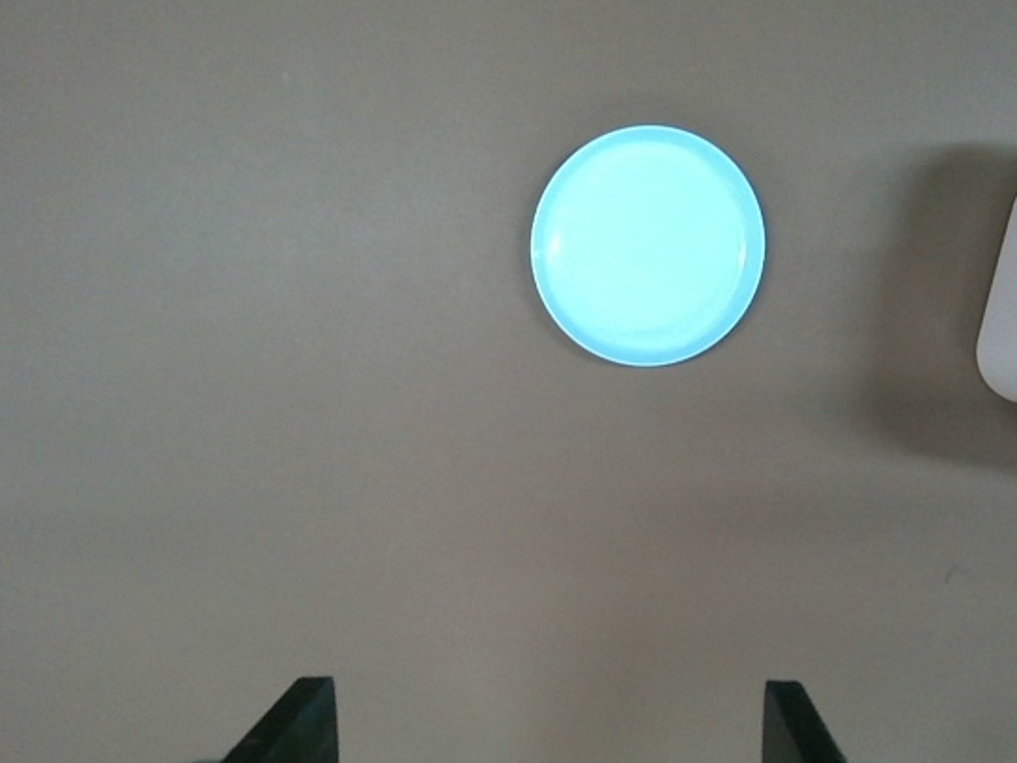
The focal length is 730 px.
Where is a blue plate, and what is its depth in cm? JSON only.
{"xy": [649, 223], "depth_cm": 58.5}
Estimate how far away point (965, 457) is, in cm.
62.5
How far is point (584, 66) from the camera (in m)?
0.565
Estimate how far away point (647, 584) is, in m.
0.652
